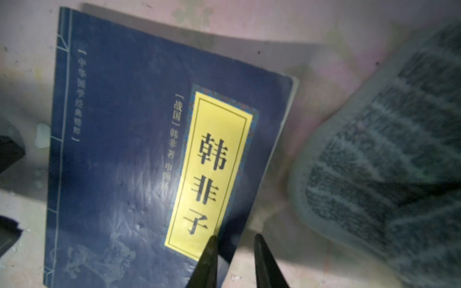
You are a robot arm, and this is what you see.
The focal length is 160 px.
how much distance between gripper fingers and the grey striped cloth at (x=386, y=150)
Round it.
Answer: That's about 9 cm.
